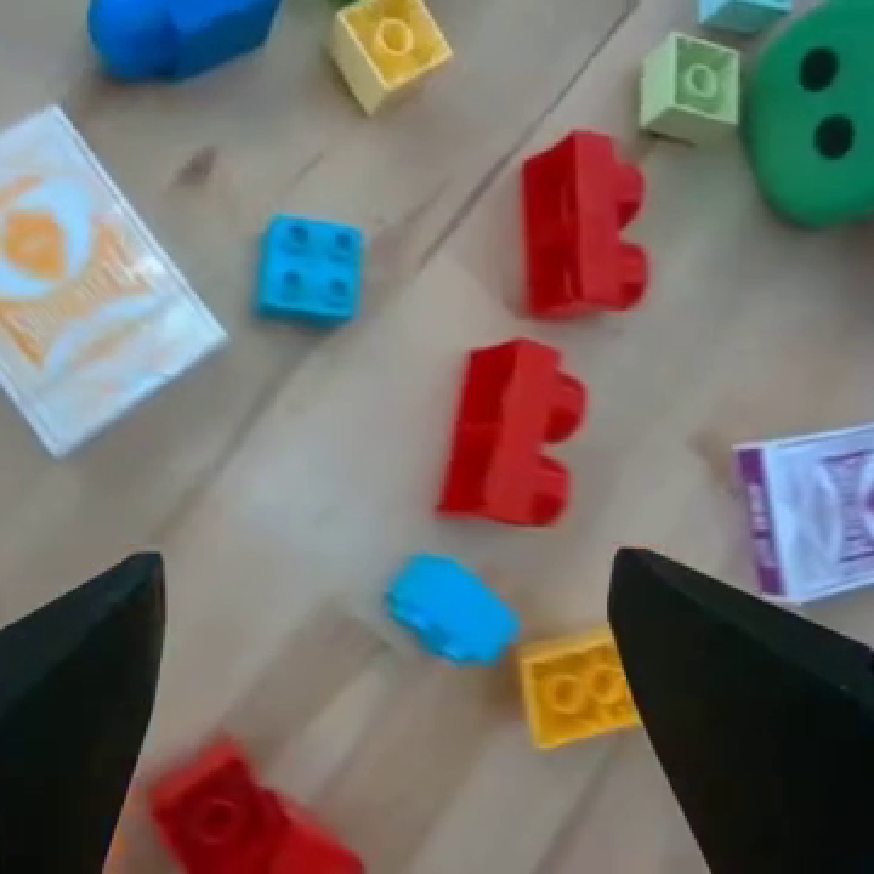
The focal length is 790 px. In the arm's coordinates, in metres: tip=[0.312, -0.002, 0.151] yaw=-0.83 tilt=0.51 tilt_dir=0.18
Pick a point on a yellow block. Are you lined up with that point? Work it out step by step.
Yellow block: pixel (576, 700)
Going straight down, the gripper lands at: (216, 536)
Offset right in the image ~ 0.124 m
Offset up in the image ~ -0.060 m
Image right, in the arm's axes = (cos(yaw), sin(yaw)) = (cos(-0.83), sin(-0.83)) = (0.675, -0.738)
Image up, in the arm's axes = (-sin(yaw), cos(yaw)) = (0.738, 0.675)
Move = offset right * image right + offset up * image up = 0.124 * (0.675, -0.738) + (-0.060) * (0.738, 0.675) = (0.039, -0.132) m
Target = tip + move = (0.312, -0.002) + (0.039, -0.132) = (0.351, -0.134) m
Length of the move = sqrt(0.039**2 + (-0.132)**2) = 0.138 m
Lined up (within 0.02 m)? 0.138 >= 0.02, so no
